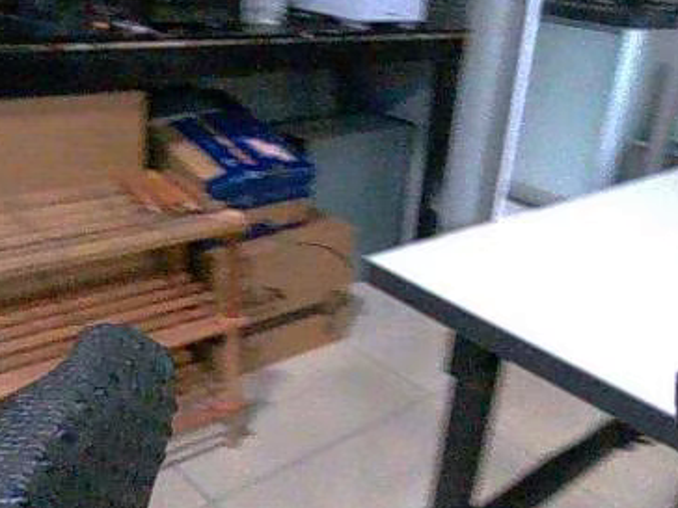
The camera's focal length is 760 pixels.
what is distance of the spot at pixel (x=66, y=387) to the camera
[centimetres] Around 8.2 centimetres.
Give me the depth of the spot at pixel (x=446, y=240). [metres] I'd say 0.559 metres.
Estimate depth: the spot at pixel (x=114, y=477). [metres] It's about 0.082 metres away.
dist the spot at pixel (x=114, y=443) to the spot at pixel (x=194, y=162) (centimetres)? Estimated: 135.2 centimetres.
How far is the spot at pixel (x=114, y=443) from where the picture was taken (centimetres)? 8.3 centimetres, roughly.
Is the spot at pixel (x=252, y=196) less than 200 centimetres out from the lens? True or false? true
